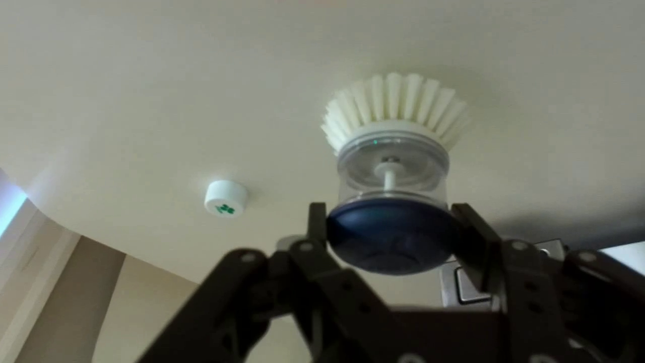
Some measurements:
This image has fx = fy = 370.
Prompt: Judging from the image, how far is the pale bench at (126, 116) from the brush at (393, 169)? No need to be exact.
Response: 167 millimeters.

Prompt: How wide should I open the fingers to get around the small white lid? No need to be exact.
Response: 31 millimeters.

